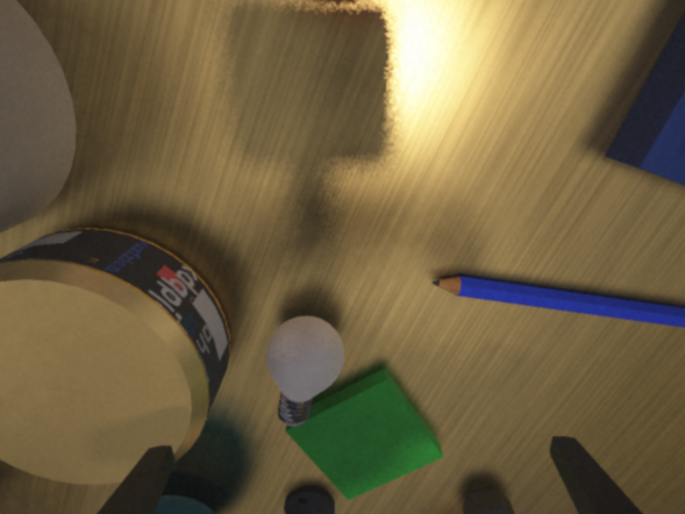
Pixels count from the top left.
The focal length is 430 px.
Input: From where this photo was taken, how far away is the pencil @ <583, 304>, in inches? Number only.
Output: 5.9
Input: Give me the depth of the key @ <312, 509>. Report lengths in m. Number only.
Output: 0.197
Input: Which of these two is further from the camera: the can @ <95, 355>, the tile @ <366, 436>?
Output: tile
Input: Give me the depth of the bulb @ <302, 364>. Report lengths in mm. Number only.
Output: 139
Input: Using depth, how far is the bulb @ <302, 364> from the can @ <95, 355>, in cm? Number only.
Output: 6.0
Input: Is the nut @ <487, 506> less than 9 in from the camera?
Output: yes
